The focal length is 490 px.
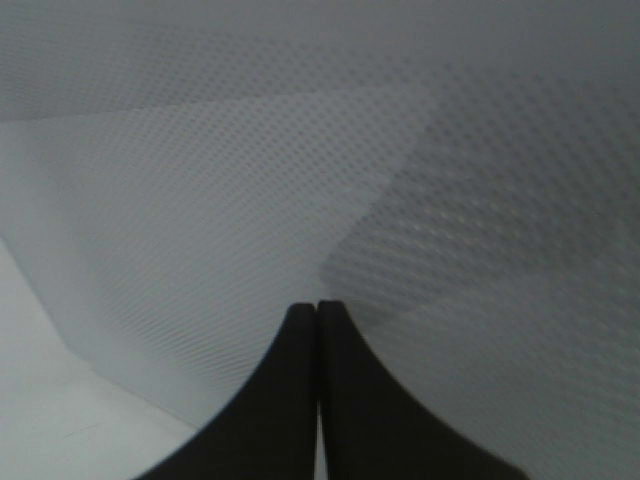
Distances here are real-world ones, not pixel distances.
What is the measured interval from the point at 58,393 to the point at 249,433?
27.2 centimetres

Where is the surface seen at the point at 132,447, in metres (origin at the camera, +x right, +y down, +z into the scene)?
(-0.097, 0.119, 0.259)

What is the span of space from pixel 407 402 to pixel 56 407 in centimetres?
27.2

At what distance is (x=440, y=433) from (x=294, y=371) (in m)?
0.029

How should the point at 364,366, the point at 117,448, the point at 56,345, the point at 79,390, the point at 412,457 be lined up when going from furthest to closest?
1. the point at 56,345
2. the point at 79,390
3. the point at 117,448
4. the point at 364,366
5. the point at 412,457

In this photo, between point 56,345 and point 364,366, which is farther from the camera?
point 56,345

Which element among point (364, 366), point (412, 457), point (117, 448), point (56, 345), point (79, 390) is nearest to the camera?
point (412, 457)

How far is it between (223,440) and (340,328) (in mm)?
39

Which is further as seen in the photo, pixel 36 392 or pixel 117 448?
pixel 36 392

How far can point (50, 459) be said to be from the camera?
0.258 meters

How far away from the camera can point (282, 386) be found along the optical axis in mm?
82

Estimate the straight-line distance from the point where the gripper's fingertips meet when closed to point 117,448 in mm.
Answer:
195

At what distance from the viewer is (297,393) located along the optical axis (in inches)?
3.16

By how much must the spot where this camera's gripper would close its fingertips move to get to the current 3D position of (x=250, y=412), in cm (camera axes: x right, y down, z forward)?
(-1.0, -0.3, -4.6)

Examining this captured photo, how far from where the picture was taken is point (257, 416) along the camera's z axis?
2.89 inches

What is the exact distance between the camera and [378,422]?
0.232ft

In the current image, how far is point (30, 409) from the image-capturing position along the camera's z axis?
0.283 metres

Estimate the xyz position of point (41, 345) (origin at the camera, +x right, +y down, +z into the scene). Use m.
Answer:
(-0.177, 0.081, 0.319)

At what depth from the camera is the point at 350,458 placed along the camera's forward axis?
0.202 feet

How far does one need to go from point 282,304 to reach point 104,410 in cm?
17.6

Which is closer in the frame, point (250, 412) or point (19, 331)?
point (250, 412)

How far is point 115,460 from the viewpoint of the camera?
254 millimetres

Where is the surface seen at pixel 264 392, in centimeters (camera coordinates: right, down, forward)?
(-0.9, 2.8, 8.1)

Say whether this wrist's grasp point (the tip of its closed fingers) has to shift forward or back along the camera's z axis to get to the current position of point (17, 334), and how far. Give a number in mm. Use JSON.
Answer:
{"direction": "forward", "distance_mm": 208}

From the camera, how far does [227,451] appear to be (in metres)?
0.064

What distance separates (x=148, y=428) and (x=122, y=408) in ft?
0.073
